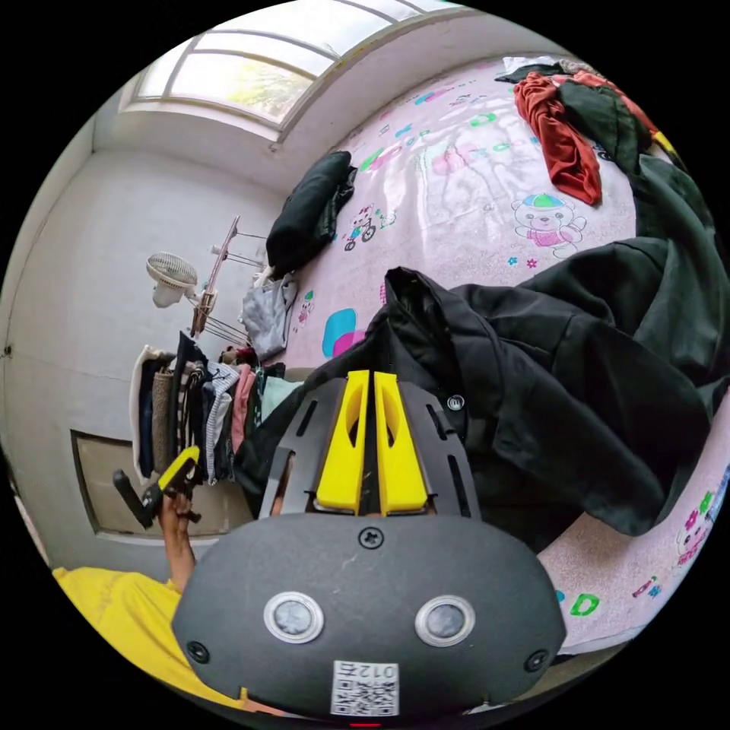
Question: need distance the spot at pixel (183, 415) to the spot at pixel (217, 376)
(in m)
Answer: about 0.172 m

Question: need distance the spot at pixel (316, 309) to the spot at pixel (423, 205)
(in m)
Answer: about 0.437 m

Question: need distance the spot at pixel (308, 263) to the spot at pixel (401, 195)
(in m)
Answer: about 0.484 m

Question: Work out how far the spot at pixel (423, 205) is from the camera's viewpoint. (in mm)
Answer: about 397 mm

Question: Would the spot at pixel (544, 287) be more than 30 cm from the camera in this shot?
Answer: no

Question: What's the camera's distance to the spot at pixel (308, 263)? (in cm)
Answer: about 80.5 cm

